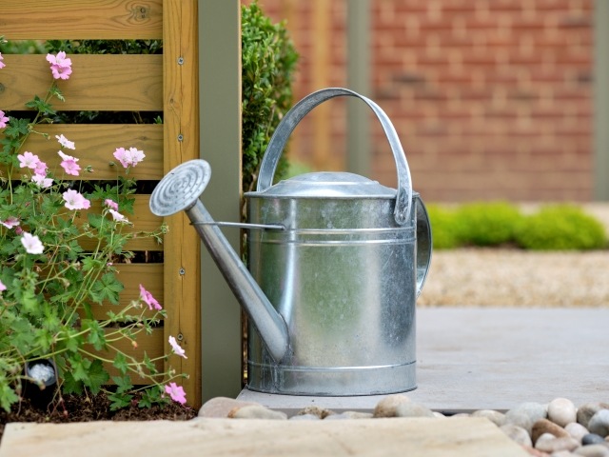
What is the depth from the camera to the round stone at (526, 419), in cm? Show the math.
Edges: (504, 417), (546, 417)
Actual size parallel to the image plane ≈ 9.8 cm
Apparent size = 546 − 504 = 42 px
Focal length ≈ 1620 px
Depth = focal length × actual size ÷ apparent size = 1620 × 9.8 ÷ 42 = 378.0 cm
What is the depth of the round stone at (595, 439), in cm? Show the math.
Edges: (581, 441), (604, 439)
Actual size parallel to the image plane ≈ 5.3 cm
Apparent size = √((604 − 581)² + (441 − 439)²) = 23 px
Depth = focal length × actual size ÷ apparent size = 1620 × 5.3 ÷ 23 = 373.3 cm
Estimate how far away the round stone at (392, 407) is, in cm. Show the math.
Edges: (375, 405), (409, 402)
Actual size parallel to the image plane ≈ 7.9 cm
Apparent size = √((409 − 375)² + (405 − 402)²) = 34 px
Depth = focal length × actual size ÷ apparent size = 1620 × 7.9 ÷ 34 = 376.4 cm
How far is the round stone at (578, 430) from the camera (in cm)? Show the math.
Edges: (564, 427), (581, 441)
Actual size parallel to the image plane ≈ 5.2 cm
Apparent size = √((581 − 564)² + (441 − 427)²) = 22 px
Depth = focal length × actual size ÷ apparent size = 1620 × 5.2 ÷ 22 = 382.9 cm
